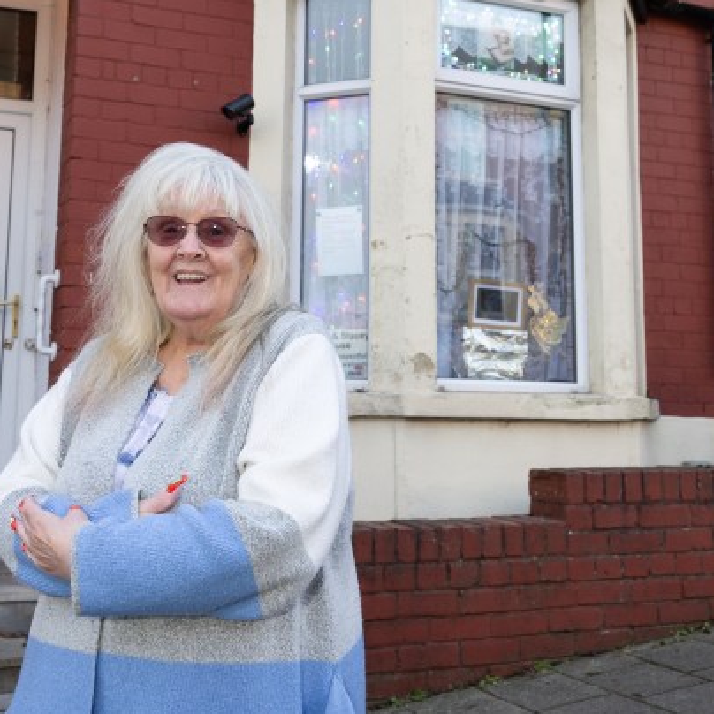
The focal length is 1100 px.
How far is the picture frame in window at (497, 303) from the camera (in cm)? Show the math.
Opposite edges: (469, 306), (525, 306)
Physical size ~ 27.1 cm
Size in the image = 525 - 469 = 56 px
Depth = focal length * physical size / size in the image = 1100 * 27.1 / 56 = 532.3 cm
